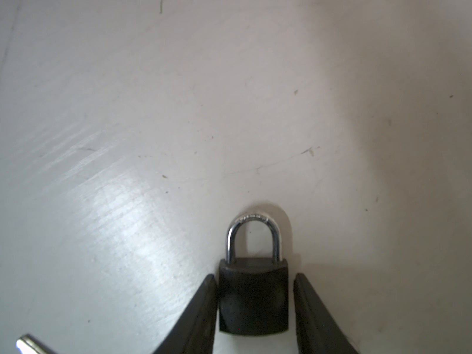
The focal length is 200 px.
**Question:** From fingertips to the small black padlock seen at column 254, row 294, what's the distance, in centimeters?
**Answer:** 0.5 cm.

